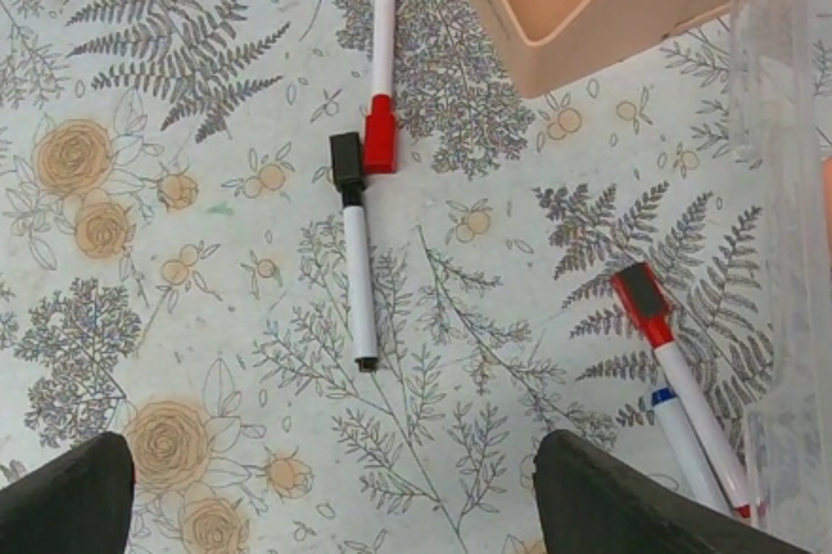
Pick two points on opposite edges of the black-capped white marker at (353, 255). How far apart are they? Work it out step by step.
True span ≈ 10.3 cm
Endpoints: (344, 135), (363, 370)
Span in the image = √((363 - 344)² + (370 - 135)²) = 236 px
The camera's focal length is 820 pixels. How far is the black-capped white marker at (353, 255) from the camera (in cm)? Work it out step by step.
Distance = focal length × true span / span in the image = 820 × 10.3 / 236 = 35.8 cm
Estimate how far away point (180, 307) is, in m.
0.364
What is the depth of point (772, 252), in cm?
32.8
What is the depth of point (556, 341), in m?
0.334
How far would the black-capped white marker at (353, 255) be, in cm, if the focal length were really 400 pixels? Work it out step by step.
Distance = focal length × true span / span in the image = 400 × 10.3 / 236 = 17.5 cm
